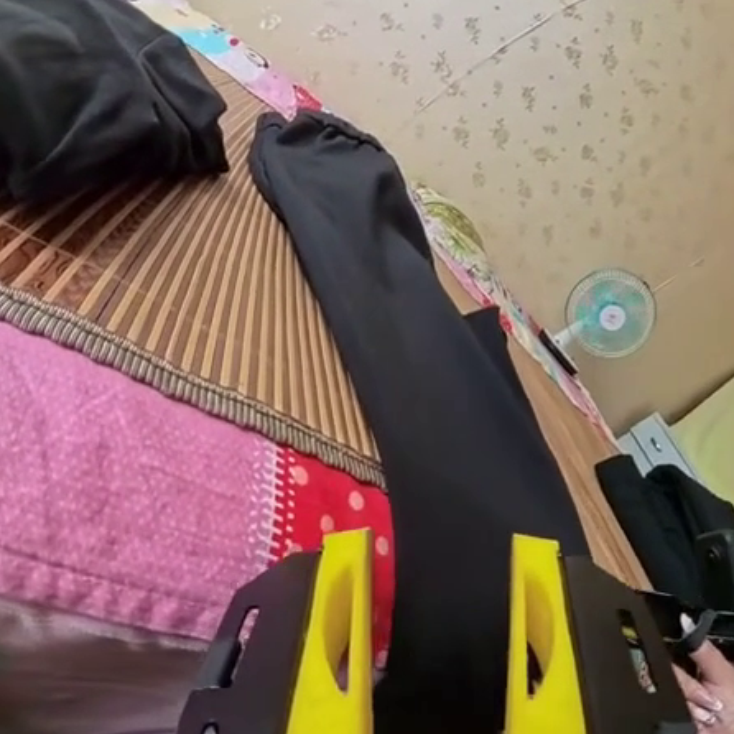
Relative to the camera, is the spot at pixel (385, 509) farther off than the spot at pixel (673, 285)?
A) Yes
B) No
B)
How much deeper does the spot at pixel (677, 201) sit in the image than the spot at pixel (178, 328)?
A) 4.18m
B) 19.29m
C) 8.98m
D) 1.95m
D)
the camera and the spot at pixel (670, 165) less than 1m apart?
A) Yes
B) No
B)
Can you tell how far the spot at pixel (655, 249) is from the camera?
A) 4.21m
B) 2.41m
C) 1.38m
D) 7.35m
B)
